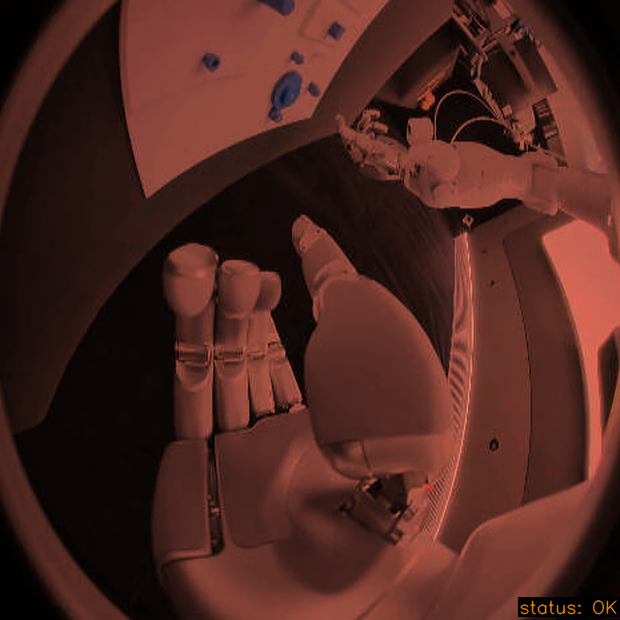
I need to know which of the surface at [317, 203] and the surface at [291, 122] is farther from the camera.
The surface at [317, 203].

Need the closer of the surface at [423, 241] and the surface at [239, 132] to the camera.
The surface at [239, 132].

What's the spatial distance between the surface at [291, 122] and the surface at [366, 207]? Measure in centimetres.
80.2 centimetres.

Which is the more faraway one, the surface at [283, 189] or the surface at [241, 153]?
The surface at [283, 189].

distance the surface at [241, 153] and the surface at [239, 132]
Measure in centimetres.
6.1 centimetres.

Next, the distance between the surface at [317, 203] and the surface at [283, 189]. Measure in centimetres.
17.6 centimetres.

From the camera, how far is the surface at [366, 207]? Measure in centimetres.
98.7 centimetres.

